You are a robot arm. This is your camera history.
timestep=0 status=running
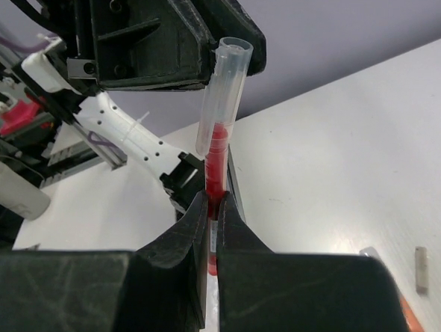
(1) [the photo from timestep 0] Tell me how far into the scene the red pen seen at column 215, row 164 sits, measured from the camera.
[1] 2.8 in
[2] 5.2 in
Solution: 2
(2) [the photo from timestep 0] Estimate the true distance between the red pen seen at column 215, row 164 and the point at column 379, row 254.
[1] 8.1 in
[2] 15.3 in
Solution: 2
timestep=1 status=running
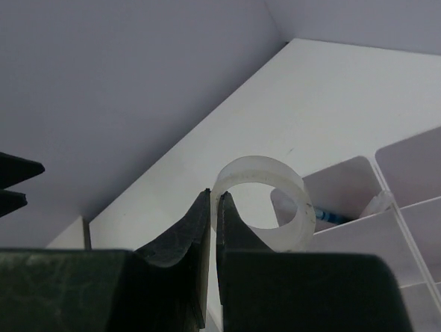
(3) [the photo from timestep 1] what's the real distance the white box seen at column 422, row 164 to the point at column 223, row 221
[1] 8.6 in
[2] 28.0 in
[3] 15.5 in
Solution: 1
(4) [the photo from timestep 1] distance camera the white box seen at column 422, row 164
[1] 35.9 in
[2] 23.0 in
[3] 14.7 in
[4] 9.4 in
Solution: 4
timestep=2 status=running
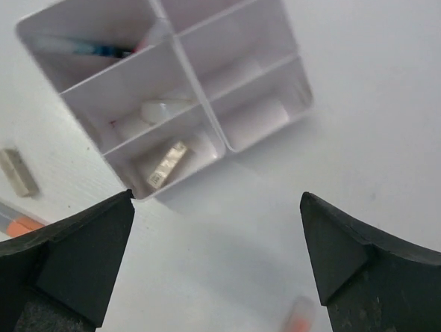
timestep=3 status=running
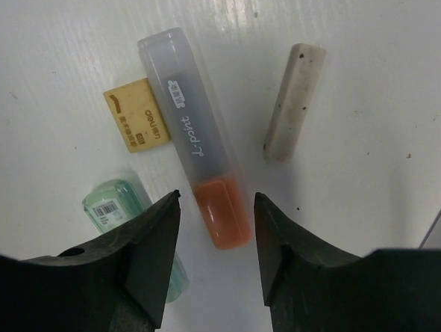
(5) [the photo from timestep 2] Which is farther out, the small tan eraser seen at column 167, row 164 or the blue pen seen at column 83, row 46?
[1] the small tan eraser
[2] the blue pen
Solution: 1
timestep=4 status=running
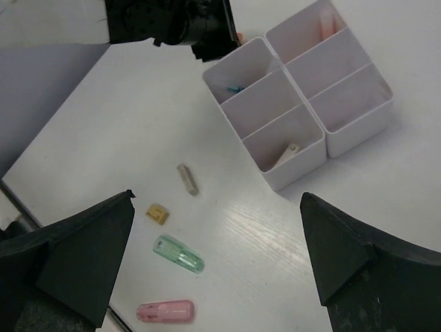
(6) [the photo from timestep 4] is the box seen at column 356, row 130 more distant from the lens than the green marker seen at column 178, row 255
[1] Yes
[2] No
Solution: 2
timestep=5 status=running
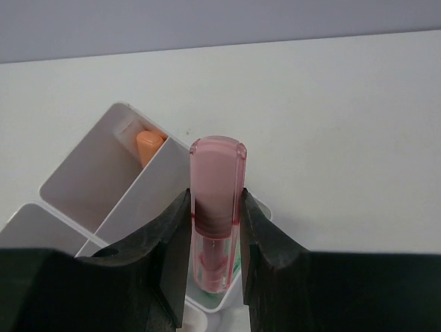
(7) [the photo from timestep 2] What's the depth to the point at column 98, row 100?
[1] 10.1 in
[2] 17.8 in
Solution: 1
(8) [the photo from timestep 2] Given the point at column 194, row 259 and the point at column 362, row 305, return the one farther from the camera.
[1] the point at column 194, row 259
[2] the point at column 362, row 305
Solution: 1
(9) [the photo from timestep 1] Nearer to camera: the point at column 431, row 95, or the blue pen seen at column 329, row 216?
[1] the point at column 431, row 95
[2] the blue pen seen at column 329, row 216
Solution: 2
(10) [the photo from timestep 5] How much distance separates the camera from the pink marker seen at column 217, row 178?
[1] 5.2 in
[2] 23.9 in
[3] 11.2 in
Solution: 1
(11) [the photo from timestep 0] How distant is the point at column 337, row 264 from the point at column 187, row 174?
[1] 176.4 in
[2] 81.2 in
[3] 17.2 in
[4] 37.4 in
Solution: 3
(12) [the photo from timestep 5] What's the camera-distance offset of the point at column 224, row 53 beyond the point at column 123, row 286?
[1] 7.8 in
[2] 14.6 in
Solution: 2
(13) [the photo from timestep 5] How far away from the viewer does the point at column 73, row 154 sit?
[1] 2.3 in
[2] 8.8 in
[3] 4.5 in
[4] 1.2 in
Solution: 2
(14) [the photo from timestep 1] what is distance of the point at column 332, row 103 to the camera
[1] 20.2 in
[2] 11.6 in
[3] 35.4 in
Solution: 1
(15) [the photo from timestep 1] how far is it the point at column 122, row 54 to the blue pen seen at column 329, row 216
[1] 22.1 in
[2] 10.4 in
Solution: 1
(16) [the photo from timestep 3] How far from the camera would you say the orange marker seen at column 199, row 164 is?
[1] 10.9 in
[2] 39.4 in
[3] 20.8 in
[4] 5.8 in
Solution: 4
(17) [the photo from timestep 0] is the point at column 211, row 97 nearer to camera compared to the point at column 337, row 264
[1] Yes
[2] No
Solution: 2
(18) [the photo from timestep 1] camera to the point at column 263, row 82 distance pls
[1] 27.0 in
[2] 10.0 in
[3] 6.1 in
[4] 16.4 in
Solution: 1
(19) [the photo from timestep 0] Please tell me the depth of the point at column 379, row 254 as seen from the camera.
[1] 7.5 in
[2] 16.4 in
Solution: 2
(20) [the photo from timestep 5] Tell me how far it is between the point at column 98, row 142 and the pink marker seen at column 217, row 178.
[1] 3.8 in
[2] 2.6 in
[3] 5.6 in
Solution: 3
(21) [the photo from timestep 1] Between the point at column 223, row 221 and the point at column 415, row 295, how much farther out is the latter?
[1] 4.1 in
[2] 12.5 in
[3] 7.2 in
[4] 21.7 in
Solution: 1
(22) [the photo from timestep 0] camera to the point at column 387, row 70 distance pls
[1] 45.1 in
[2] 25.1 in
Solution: 2
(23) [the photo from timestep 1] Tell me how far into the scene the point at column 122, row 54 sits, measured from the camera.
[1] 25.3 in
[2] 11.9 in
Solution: 1
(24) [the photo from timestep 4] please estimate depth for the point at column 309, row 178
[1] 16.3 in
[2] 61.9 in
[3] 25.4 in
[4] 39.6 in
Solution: 1
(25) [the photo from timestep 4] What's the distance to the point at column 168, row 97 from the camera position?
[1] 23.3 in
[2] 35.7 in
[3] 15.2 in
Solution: 1
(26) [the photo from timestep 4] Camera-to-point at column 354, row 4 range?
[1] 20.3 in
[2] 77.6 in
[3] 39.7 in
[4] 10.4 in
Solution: 1
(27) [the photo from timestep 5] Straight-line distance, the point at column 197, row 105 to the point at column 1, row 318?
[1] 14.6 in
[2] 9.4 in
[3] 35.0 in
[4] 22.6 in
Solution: 1
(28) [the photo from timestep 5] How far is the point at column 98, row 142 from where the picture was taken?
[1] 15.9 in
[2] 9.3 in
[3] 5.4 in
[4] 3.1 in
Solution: 2
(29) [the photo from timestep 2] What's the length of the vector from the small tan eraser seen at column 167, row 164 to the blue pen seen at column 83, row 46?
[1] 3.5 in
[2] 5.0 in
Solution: 2
